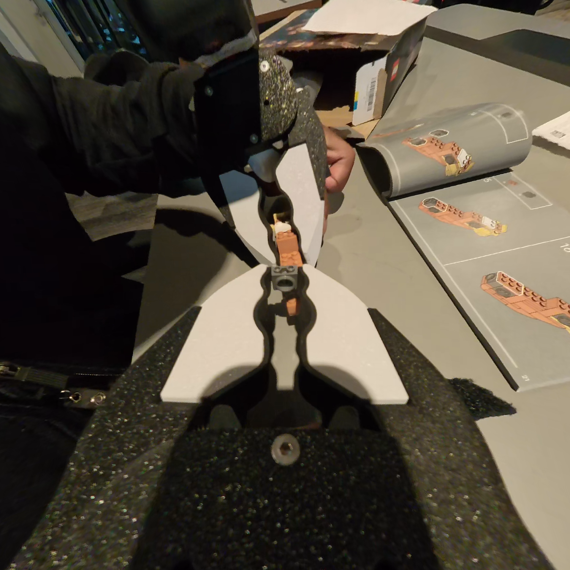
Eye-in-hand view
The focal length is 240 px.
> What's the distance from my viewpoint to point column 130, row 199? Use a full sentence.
Looking through the camera, point column 130, row 199 is about 176.7 cm away.
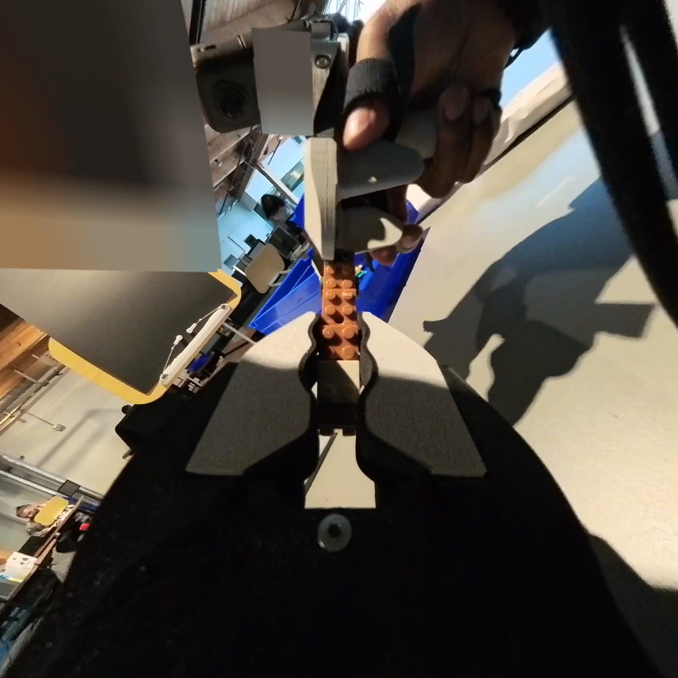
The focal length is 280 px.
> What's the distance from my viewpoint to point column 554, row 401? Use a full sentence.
Looking through the camera, point column 554, row 401 is about 14.9 cm away.
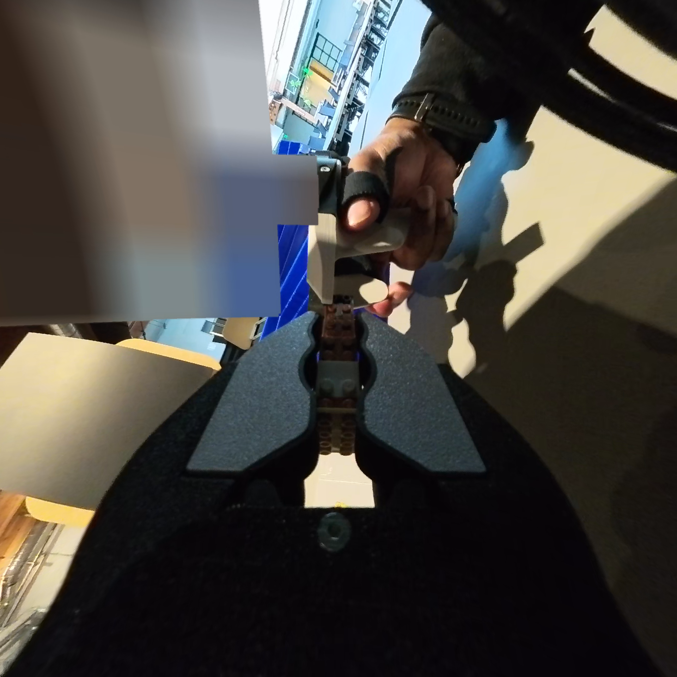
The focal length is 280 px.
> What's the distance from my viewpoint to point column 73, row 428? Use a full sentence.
Looking through the camera, point column 73, row 428 is about 53.9 cm away.
